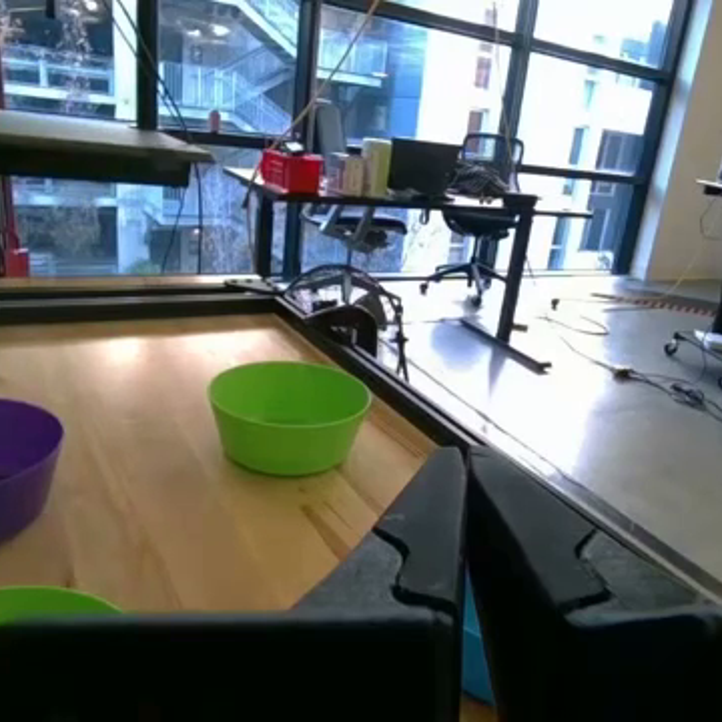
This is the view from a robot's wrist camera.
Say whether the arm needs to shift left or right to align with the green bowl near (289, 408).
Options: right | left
left

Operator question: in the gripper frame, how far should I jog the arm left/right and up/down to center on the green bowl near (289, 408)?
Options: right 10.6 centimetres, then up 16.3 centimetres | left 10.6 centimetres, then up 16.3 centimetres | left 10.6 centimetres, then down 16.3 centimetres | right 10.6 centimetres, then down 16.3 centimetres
left 10.6 centimetres, then down 16.3 centimetres

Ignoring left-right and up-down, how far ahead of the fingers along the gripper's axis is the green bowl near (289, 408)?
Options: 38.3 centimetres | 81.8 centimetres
38.3 centimetres

